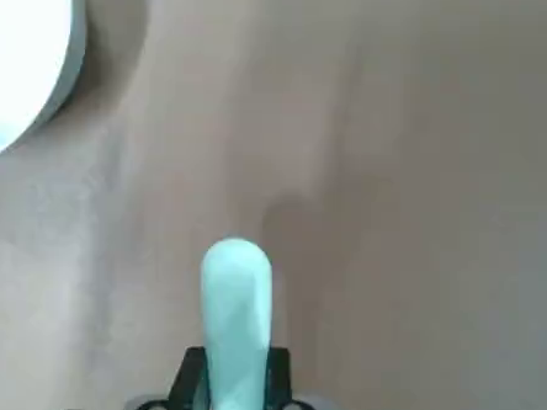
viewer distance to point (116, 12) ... 201 mm
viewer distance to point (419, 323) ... 223 mm
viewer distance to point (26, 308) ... 218 mm
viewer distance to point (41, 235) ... 214 mm
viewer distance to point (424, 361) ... 225 mm
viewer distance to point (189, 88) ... 206 mm
